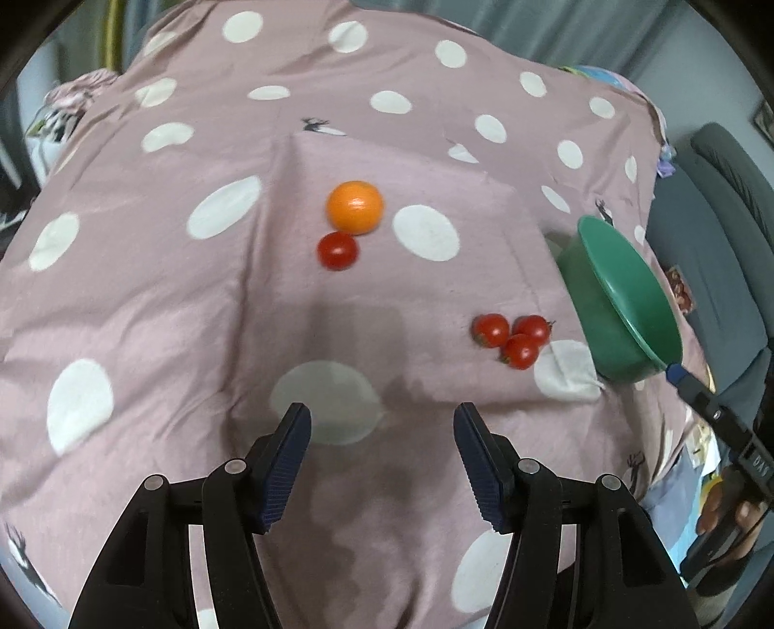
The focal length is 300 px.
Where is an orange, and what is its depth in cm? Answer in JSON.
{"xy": [356, 204], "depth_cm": 21.5}
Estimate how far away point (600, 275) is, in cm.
20.7
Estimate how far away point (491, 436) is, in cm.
8.9
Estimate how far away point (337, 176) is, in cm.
26.3
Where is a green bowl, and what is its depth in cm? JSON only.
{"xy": [603, 258], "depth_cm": 32.0}
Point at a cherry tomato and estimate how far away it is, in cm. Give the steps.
Position in the image: (337, 249)
Endpoints: (317, 251), (359, 251)
Size in pixels = 359 - 317 = 42 px
Real size ~ 3.0 cm
Depth = focal length * real size / size in pixels = 300 * 3.0 / 42 = 21.4 cm
